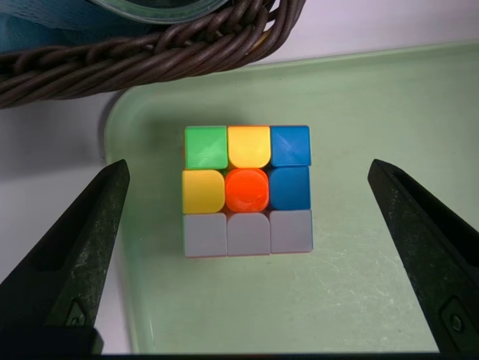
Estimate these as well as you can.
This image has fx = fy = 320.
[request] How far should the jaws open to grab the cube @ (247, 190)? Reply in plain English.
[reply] From the image, the width of the cube @ (247, 190) is estimated at 1.9 cm.
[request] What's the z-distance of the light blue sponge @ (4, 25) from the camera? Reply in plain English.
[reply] The camera sees the light blue sponge @ (4, 25) at a depth of 12.3 cm.
